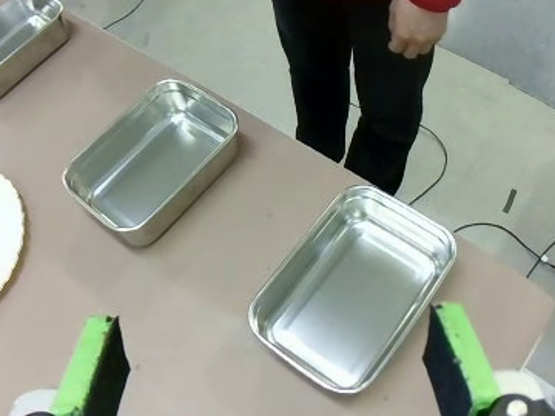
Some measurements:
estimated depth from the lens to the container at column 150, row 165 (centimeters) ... 64.9
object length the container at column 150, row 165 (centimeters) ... 19.0
